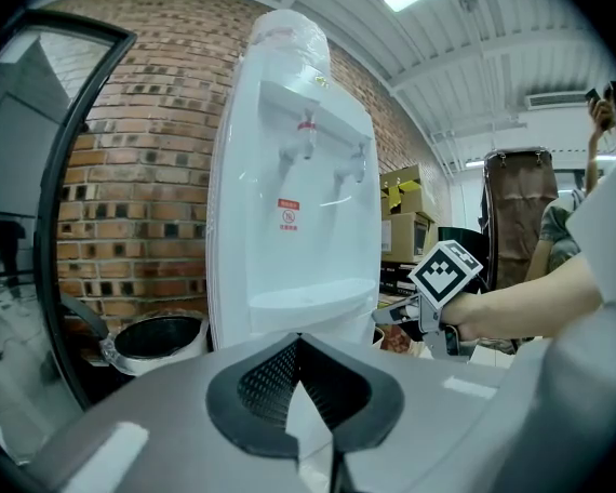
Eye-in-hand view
Prompt: what is distance of the point at column 273, row 220 to the camera
A rough figure will do.
Response: 21 cm

Prompt: what is distance of the point at column 423, row 205 to the camera
A rough figure will do.
Response: 65 cm

Prompt: what is distance of the point at column 236, row 336 to the camera
A rough figure will do.
Response: 15 cm

